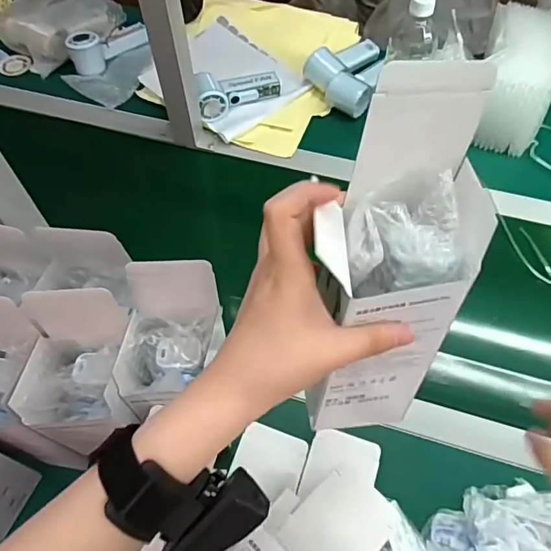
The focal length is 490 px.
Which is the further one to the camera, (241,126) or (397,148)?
(241,126)

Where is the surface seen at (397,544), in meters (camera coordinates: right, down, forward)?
(0.115, 0.255, 0.466)

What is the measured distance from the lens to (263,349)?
25.1 cm

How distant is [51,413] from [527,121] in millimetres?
712

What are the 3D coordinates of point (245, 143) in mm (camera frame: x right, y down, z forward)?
(-48, -211, 787)

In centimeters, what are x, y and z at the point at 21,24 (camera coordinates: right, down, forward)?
(-42.6, -42.1, 82.6)

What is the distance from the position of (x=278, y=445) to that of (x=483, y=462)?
0.729ft

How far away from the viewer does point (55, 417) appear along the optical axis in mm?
430

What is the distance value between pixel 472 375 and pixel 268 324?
0.428 metres

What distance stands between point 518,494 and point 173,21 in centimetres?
67.3

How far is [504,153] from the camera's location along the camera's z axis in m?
0.760

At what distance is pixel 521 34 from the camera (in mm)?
721

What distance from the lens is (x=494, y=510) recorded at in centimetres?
46.9

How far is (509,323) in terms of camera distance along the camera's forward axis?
3.670ft

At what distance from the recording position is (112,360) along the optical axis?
1.327ft

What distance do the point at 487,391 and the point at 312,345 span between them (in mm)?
408

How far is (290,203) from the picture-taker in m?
0.242

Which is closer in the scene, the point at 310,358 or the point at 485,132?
the point at 310,358

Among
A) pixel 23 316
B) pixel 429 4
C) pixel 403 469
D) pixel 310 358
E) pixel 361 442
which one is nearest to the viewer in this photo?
pixel 310 358

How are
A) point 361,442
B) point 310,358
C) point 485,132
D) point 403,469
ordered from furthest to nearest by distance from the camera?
1. point 485,132
2. point 403,469
3. point 361,442
4. point 310,358

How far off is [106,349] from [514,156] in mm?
666

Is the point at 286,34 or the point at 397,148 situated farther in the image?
the point at 286,34

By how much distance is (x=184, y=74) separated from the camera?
0.683 metres
